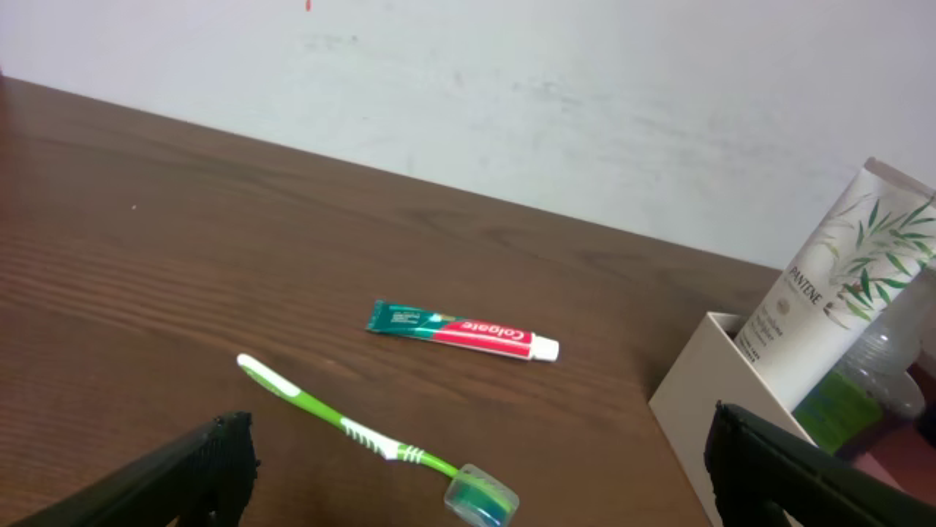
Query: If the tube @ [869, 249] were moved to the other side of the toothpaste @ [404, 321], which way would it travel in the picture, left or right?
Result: left
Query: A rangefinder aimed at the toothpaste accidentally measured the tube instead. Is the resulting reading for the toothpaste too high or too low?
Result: too low
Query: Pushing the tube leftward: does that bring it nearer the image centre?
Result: yes
